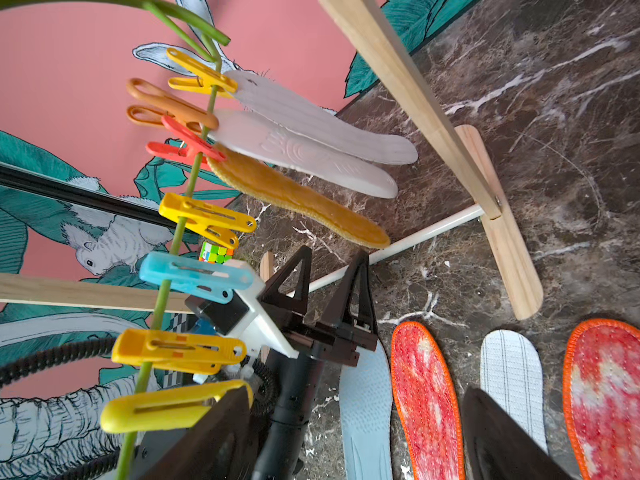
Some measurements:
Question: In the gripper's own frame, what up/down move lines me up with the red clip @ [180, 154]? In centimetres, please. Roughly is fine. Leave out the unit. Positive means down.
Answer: -6

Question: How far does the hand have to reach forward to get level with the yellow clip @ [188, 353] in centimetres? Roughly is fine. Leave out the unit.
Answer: 3

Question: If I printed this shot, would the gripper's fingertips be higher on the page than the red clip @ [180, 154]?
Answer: no

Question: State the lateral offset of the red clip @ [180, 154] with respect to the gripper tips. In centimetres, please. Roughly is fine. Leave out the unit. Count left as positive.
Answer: 13

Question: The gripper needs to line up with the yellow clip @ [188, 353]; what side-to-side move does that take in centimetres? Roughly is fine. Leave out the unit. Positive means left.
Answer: 8

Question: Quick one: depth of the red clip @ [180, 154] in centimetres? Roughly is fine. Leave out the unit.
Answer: 20

